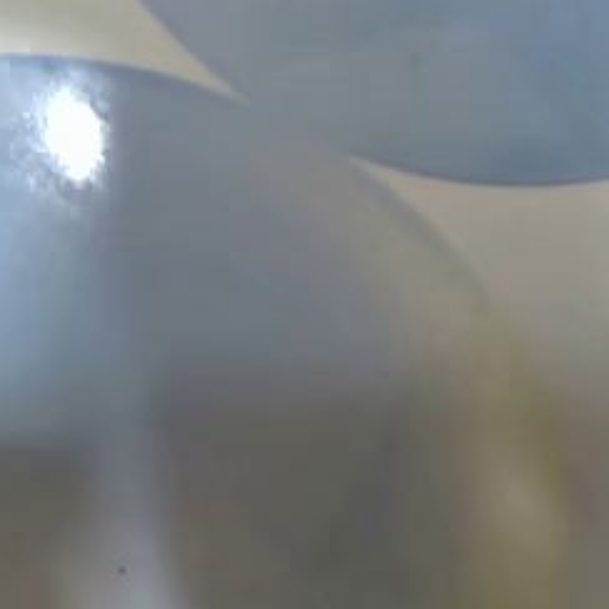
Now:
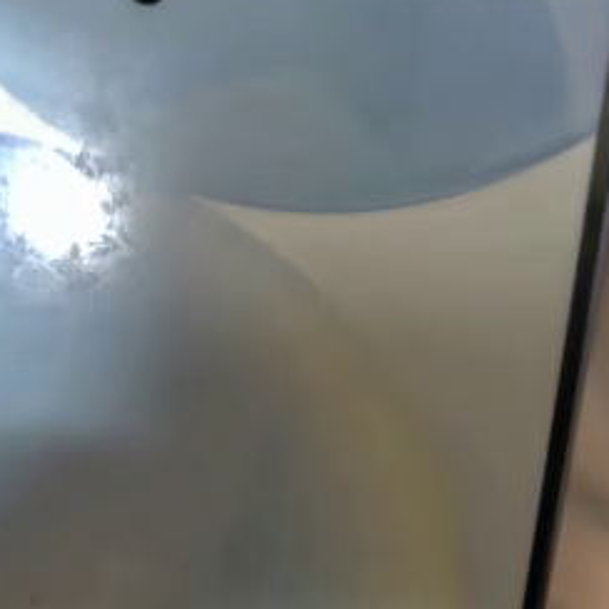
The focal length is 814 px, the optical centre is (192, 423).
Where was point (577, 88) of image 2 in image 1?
moved
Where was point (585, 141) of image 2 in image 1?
moved
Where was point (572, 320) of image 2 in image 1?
moved
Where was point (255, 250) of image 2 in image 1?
moved
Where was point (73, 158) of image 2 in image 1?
moved
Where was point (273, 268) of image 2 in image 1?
moved
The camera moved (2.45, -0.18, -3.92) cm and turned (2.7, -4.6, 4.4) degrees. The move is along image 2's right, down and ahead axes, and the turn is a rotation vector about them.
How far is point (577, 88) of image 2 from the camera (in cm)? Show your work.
Same point in image 1: it moved, so can't triangulate
Estimated depth: about 6.3 cm
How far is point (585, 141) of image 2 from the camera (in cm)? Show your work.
Same point in image 1: it moved, so can't triangulate
Estimated depth: about 6.4 cm
